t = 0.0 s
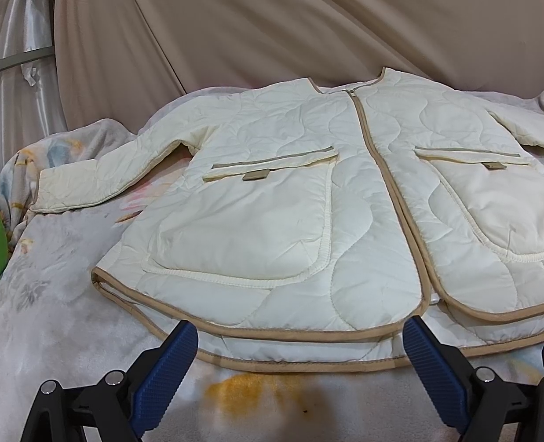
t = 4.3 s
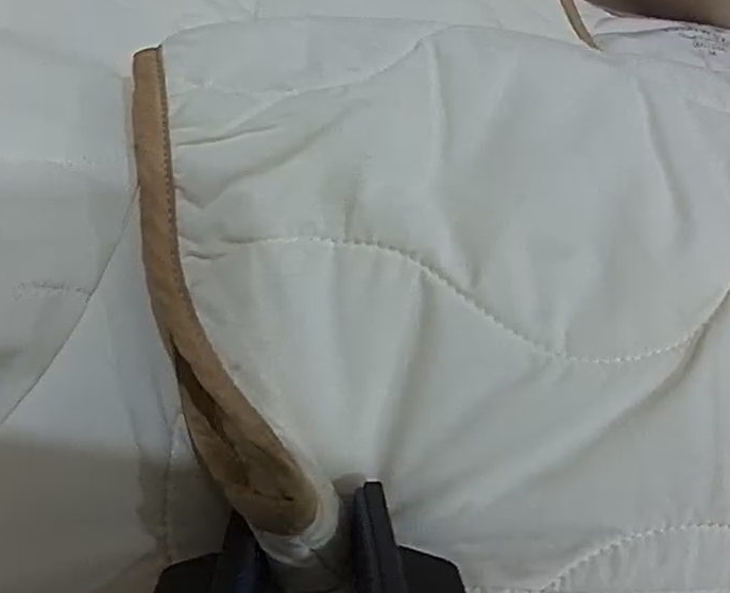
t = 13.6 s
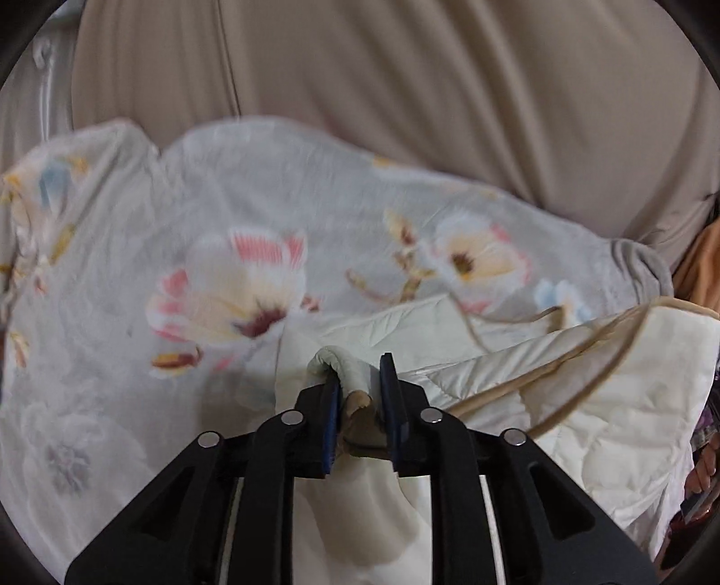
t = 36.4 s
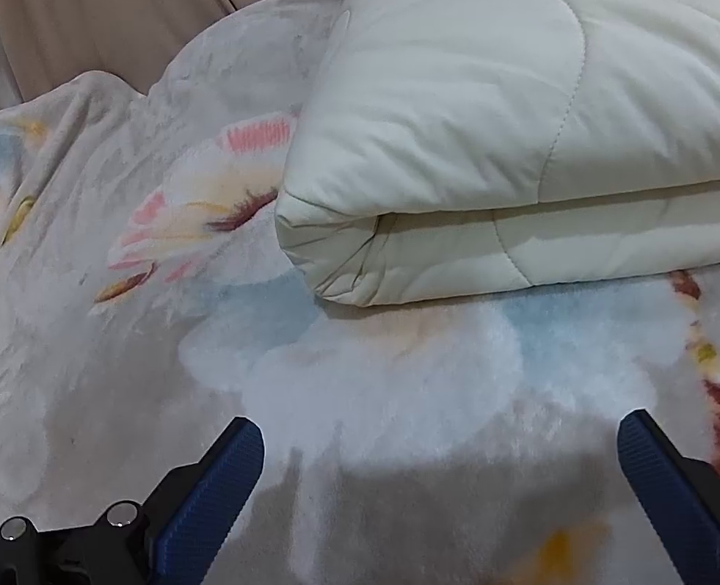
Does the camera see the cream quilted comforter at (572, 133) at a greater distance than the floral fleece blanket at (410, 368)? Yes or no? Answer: no
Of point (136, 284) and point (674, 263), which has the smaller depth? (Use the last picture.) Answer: point (674, 263)
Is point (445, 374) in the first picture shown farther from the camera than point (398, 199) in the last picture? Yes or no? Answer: no
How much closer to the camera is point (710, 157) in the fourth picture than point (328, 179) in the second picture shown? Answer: 1.9 inches
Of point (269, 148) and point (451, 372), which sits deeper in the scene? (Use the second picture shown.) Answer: point (269, 148)
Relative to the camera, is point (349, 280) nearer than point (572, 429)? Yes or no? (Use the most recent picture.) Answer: no
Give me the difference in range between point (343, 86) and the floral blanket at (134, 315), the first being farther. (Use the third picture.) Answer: approximately 4.5 inches
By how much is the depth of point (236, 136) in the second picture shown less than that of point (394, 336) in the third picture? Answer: 4.9 inches
